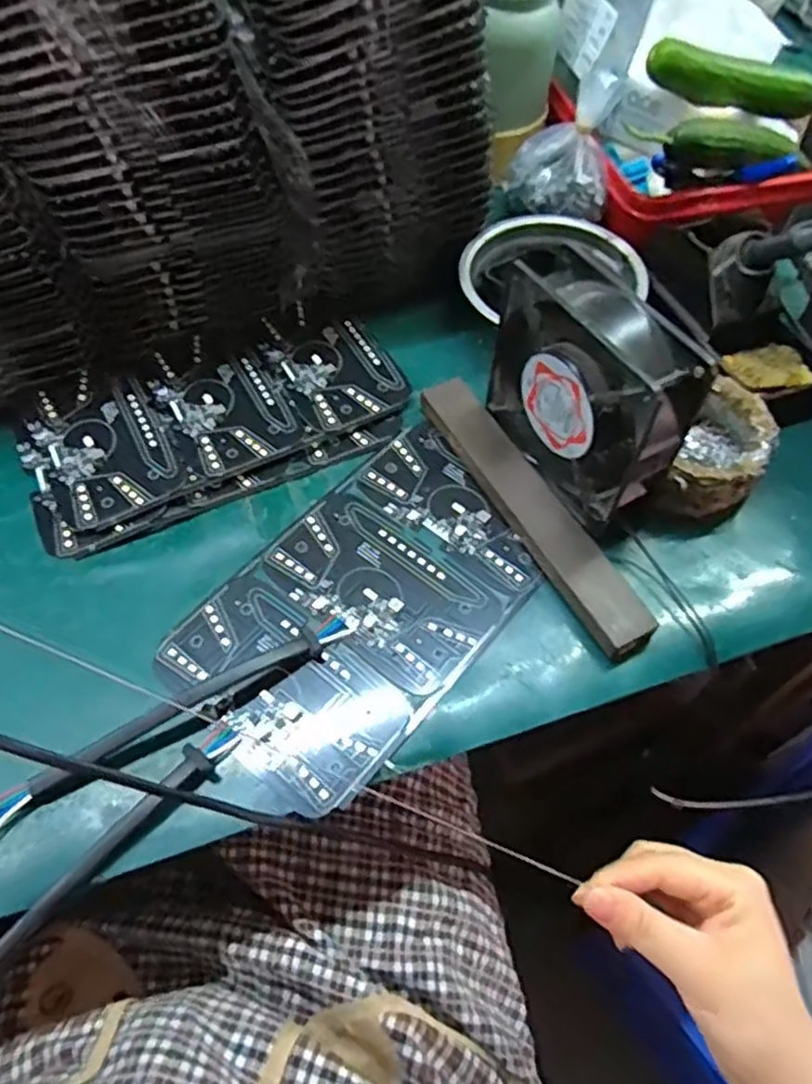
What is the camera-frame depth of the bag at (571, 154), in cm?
53.5
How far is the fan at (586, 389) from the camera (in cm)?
41.1
